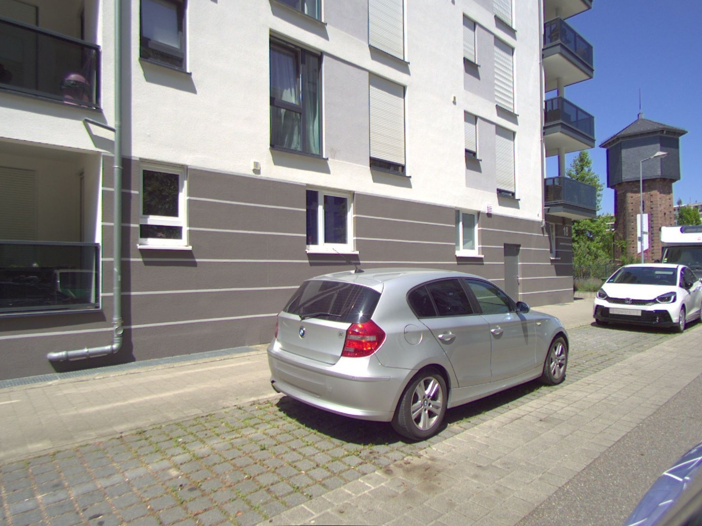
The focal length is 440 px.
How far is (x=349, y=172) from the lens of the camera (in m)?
9.66

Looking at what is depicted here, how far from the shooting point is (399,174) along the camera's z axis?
10747 mm

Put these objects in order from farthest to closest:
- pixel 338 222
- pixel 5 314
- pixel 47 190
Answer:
1. pixel 338 222
2. pixel 47 190
3. pixel 5 314

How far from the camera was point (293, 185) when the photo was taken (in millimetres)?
8582

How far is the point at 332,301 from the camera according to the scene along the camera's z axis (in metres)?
4.44

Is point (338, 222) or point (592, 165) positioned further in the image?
point (592, 165)

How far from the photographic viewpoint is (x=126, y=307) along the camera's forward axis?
6397 mm

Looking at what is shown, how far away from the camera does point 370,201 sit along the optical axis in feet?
33.1

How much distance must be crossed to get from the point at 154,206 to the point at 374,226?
559cm

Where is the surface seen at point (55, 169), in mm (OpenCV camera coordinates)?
(-5273, -1602, 7465)

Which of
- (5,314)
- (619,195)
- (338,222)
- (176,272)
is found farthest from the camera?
(619,195)

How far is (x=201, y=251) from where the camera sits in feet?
23.7

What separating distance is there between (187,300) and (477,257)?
8.90 m

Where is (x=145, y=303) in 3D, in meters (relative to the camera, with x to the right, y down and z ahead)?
(-3.19, 0.61, 6.57)

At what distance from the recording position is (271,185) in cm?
822

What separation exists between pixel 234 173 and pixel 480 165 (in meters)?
8.46

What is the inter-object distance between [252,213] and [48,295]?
343 centimetres

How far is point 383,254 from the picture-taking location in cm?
1037

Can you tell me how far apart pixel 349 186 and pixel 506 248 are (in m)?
7.27

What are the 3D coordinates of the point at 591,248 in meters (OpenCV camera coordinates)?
(15.06, -0.90, 28.24)

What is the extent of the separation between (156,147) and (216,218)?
144cm

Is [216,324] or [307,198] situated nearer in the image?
[216,324]
